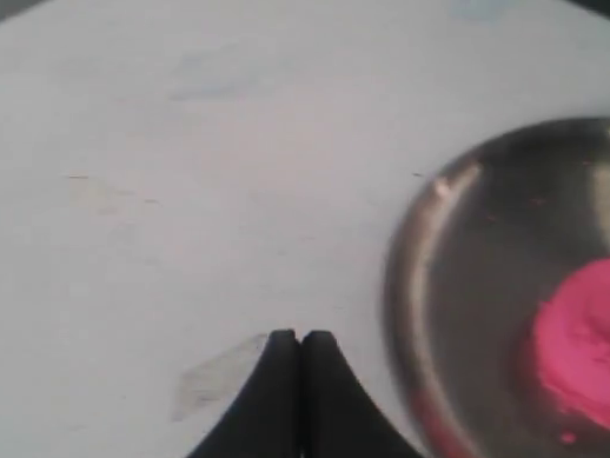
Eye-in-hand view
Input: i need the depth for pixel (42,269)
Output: 31.9 cm
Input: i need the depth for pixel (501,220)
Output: 31.5 cm
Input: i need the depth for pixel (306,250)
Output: 31.1 cm
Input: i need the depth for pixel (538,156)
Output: 33.5 cm
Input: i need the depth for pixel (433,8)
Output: 43.9 cm
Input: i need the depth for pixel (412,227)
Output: 31.3 cm
